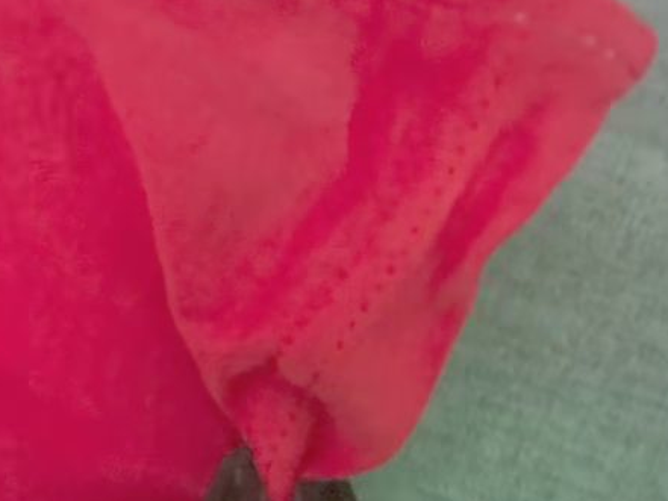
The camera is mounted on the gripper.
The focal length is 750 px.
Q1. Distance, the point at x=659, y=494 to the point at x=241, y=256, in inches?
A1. 2.6 in

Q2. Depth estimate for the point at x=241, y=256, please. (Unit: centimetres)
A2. 9.2 cm

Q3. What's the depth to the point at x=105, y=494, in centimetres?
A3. 9.4 cm

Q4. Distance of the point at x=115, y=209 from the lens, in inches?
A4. 3.8 in

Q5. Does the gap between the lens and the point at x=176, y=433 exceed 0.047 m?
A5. yes

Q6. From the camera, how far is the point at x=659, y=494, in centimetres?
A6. 10.4 cm

